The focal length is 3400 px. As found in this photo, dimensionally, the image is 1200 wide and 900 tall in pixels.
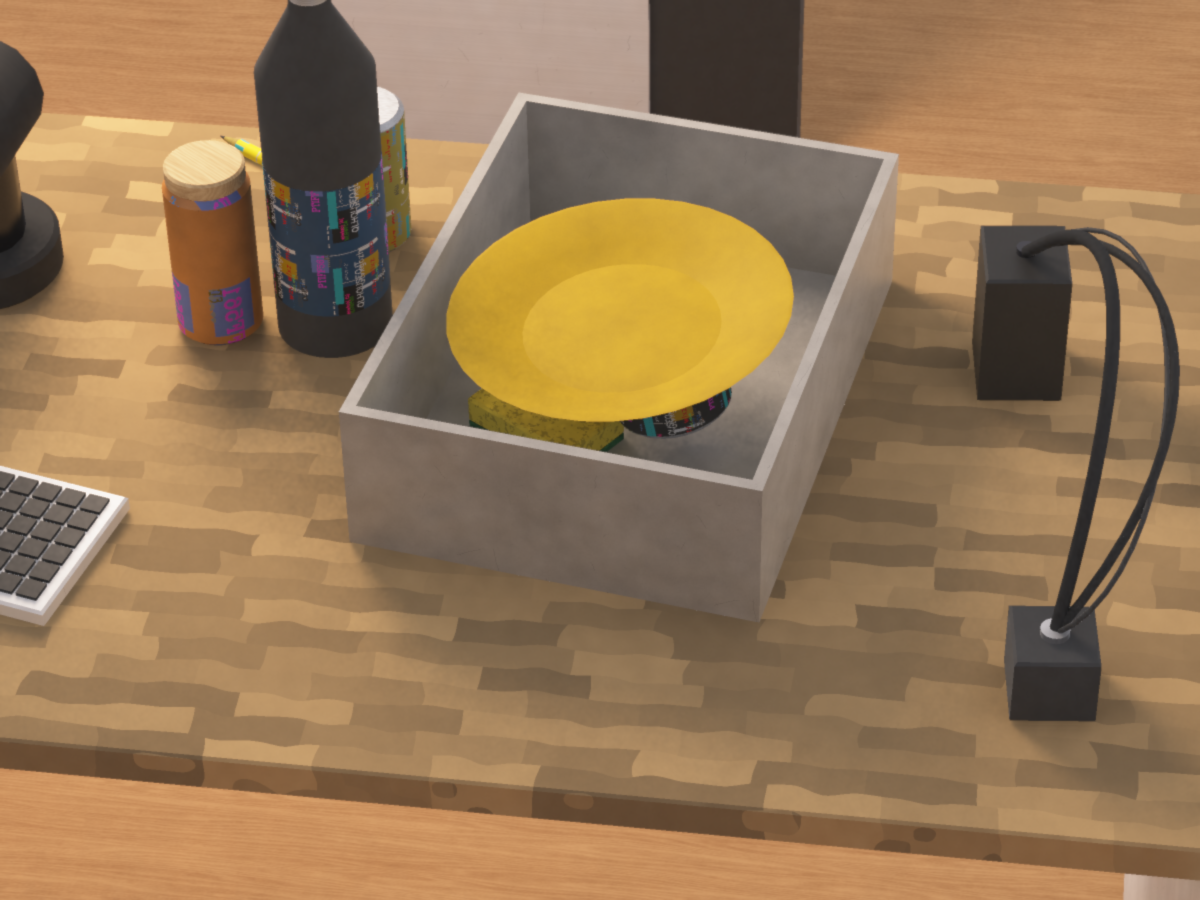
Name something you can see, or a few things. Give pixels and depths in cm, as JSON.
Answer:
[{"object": "plate", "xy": [619, 310], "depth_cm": 245.0}]

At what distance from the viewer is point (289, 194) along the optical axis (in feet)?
8.107

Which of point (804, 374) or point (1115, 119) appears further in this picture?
point (1115, 119)

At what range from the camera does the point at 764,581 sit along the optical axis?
2326 millimetres

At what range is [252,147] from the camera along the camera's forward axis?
2.753 meters

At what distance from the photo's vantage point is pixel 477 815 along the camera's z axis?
3.316 m

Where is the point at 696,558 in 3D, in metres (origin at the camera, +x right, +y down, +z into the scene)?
(0.066, 0.074, 2.315)

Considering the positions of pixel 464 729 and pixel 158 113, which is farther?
pixel 158 113

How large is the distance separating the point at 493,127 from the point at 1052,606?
1.970m

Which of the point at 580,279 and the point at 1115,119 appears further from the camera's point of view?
the point at 1115,119

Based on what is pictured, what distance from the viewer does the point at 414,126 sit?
162.91 inches

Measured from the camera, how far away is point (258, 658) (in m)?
2.315

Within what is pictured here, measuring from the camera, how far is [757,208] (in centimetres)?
260.8

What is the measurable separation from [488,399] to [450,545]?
0.475 ft

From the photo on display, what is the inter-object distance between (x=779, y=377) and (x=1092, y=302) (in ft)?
0.852

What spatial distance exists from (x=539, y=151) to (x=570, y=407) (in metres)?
0.345

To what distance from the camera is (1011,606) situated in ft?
7.434

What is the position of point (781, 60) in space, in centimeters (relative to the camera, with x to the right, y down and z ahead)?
(21.5, -46.0, 401.3)
